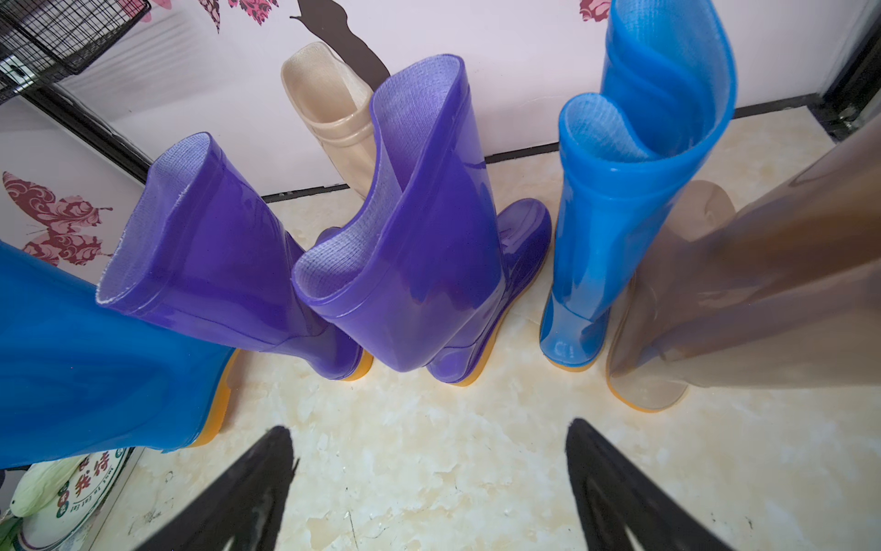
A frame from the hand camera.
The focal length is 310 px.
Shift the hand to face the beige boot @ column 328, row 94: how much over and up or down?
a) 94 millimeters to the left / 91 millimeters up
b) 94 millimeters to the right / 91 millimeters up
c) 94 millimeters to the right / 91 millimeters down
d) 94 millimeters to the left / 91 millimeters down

a)

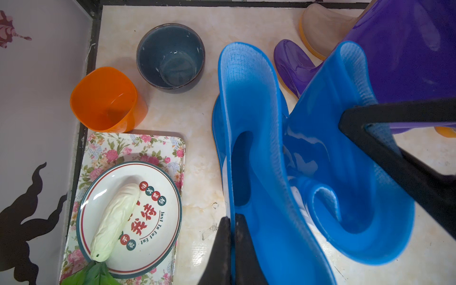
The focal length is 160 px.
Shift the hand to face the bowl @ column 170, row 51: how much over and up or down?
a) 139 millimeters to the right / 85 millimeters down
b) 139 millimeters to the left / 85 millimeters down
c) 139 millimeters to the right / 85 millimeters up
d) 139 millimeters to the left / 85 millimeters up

d)

